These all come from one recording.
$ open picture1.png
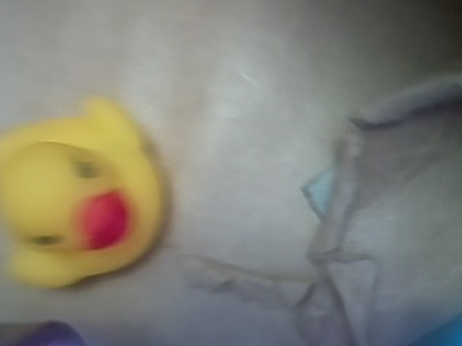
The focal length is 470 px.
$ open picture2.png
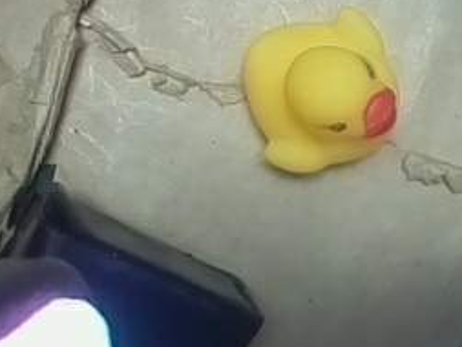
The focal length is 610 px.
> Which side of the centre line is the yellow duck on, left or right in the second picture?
right
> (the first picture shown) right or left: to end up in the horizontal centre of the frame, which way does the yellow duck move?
right
